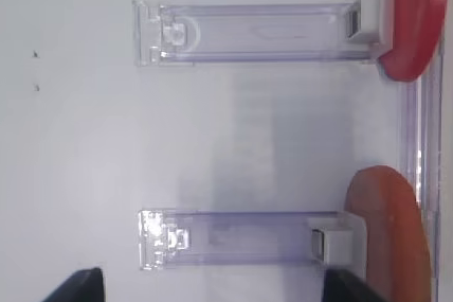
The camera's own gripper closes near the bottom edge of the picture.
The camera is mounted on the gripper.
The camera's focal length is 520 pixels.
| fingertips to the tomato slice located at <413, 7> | 10 cm right, 5 cm up and 17 cm forward. |
